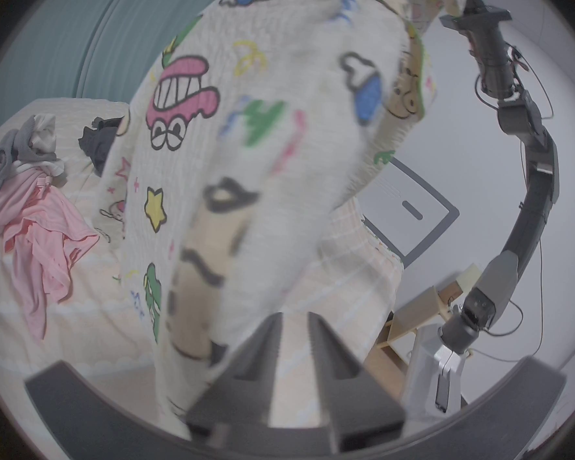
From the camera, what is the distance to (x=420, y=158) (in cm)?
79.1

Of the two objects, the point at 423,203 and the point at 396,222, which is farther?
the point at 396,222

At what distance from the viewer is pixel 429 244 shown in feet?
2.633

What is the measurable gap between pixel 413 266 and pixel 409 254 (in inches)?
3.40

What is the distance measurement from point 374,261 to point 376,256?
2.78 inches

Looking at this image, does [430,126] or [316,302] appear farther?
[430,126]

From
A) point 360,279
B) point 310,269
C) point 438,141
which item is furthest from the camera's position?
point 438,141

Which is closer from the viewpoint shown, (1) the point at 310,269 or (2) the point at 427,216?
(1) the point at 310,269

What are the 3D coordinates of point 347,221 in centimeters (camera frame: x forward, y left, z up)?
(77.0, -28.4, 4.1)

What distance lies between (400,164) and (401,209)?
28.2 cm

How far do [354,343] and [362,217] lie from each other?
91.6cm

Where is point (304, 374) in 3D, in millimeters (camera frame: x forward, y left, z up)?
(206, -24, -220)

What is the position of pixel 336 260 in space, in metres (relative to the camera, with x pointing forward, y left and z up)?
(0.509, -0.153, -0.094)

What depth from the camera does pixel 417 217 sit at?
83.5cm

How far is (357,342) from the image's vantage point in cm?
30.0

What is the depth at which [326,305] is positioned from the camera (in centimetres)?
34.4

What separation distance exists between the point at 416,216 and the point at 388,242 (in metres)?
0.240

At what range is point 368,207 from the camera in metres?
1.046

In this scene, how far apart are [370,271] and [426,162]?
0.786 meters

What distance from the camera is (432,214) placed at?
77.5 cm

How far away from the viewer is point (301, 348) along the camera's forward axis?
24.1 centimetres

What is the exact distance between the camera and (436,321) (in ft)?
2.027

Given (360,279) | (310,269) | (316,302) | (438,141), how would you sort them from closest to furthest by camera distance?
(316,302) < (310,269) < (360,279) < (438,141)
